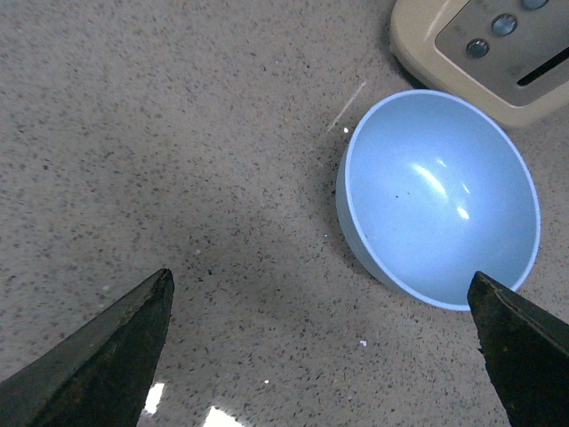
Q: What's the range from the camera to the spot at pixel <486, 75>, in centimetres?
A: Close to 25.0 cm.
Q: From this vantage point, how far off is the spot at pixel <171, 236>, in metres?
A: About 0.209 m.
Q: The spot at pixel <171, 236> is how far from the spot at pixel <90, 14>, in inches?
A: About 6.3 in.
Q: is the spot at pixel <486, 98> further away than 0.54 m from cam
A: no
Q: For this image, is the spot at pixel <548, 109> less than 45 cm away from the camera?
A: yes
